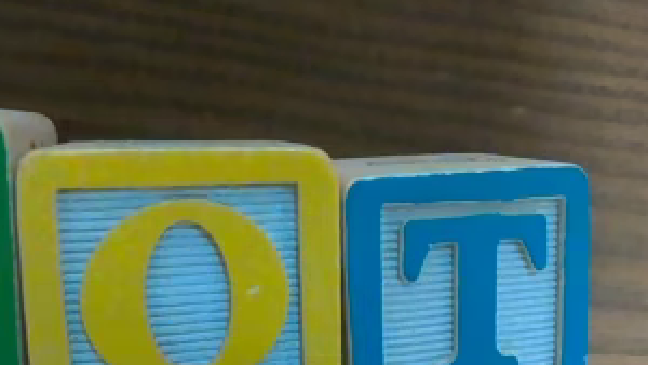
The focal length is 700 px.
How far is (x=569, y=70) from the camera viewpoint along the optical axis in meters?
0.111

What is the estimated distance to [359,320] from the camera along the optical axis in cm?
7.6

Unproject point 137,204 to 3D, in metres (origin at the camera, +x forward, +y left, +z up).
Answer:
(0.071, 0.017, -0.002)

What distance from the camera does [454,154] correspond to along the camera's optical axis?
10.6 centimetres

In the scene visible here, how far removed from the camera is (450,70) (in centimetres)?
10.7

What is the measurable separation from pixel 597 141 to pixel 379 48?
0.040m

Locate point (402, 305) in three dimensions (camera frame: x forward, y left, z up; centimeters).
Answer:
(7.7, -0.9, -1.4)

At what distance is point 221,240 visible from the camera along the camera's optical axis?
0.072m

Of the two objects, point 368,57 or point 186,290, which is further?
point 368,57

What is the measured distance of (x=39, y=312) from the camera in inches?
2.75

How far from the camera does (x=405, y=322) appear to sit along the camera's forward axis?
0.252ft

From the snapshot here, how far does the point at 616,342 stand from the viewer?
0.116 meters

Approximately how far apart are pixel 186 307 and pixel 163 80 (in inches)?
1.50

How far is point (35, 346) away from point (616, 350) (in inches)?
3.65

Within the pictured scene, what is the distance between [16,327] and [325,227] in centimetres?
3.0

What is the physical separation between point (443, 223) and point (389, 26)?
0.039 metres

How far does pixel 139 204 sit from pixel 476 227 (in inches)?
1.39

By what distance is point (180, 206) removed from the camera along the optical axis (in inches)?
2.81

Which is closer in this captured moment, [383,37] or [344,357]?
[344,357]

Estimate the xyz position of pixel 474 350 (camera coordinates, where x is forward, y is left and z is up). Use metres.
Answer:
(0.078, -0.017, -0.019)
